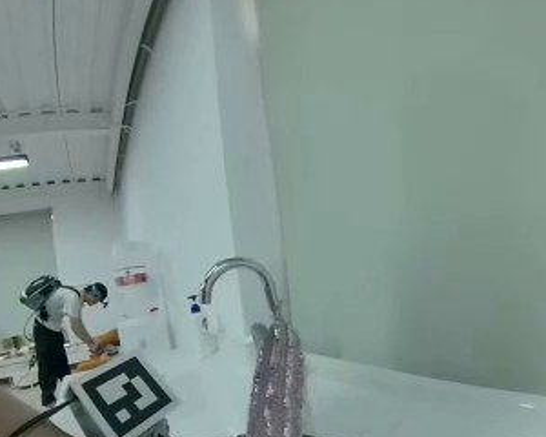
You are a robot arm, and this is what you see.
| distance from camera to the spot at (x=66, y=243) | 344.9 cm |
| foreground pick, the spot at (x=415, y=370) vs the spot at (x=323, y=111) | the spot at (x=415, y=370) |
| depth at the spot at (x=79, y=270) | 344.7 cm |
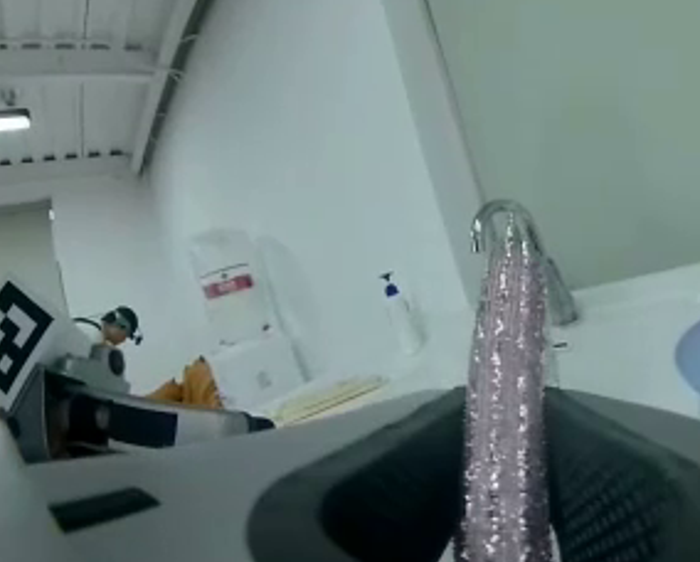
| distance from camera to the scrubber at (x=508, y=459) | 8.5 cm |
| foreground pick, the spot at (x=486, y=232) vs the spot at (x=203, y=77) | the spot at (x=486, y=232) |
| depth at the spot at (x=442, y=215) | 85.2 cm |
